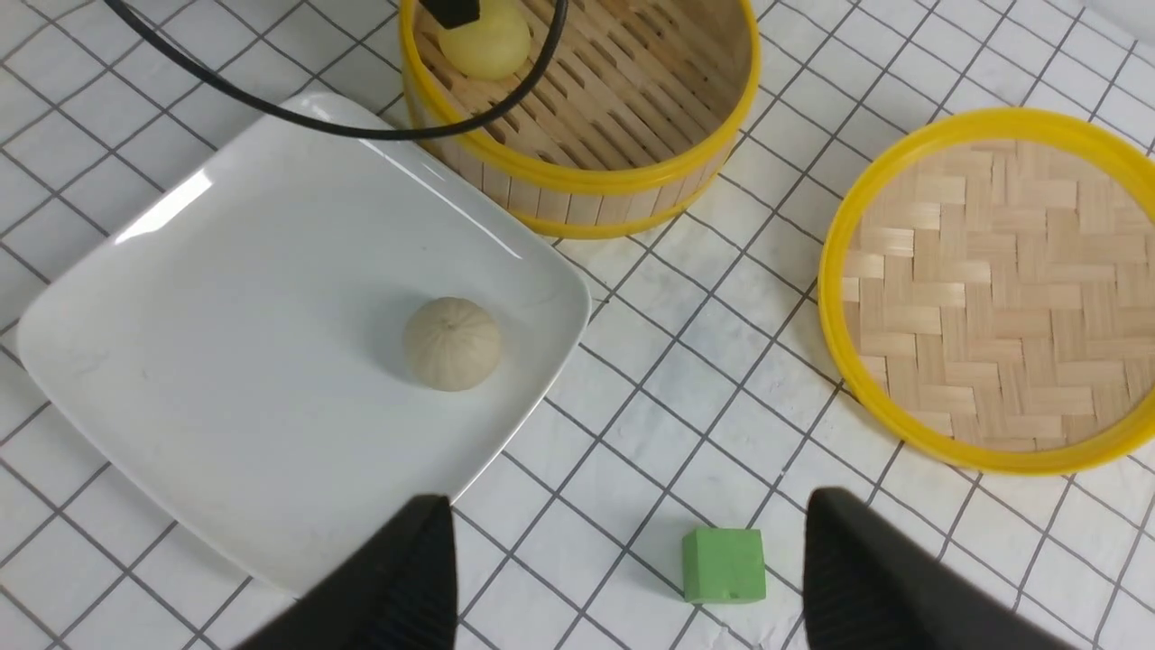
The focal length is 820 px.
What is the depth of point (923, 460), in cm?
48.6
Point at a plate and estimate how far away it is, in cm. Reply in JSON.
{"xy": [210, 339], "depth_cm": 45.5}
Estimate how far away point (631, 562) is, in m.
0.439
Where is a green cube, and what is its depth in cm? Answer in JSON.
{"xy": [724, 565], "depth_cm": 41.0}
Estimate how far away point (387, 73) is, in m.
0.547
